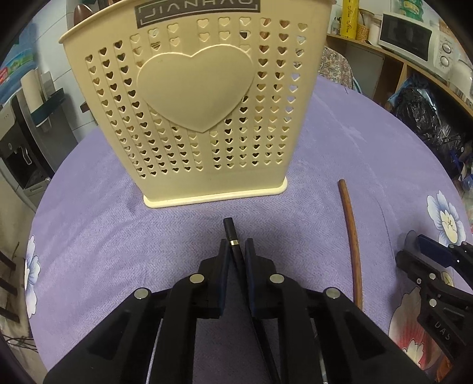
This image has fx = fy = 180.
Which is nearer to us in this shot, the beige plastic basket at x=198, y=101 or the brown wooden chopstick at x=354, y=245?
The beige plastic basket
